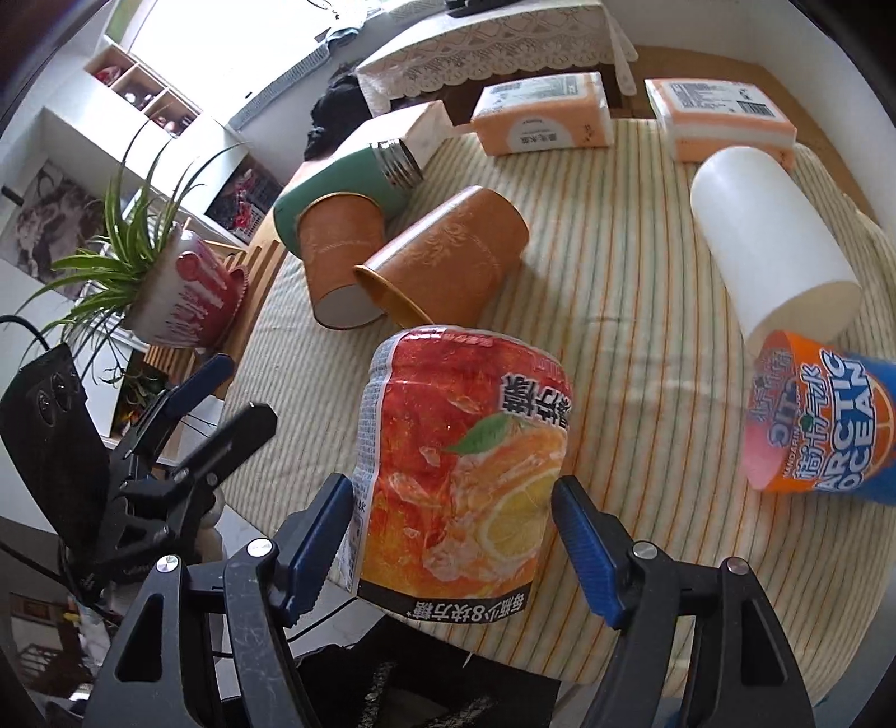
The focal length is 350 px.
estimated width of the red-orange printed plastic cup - 2.6 inches
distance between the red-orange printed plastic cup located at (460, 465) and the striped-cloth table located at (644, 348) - 4.8 inches
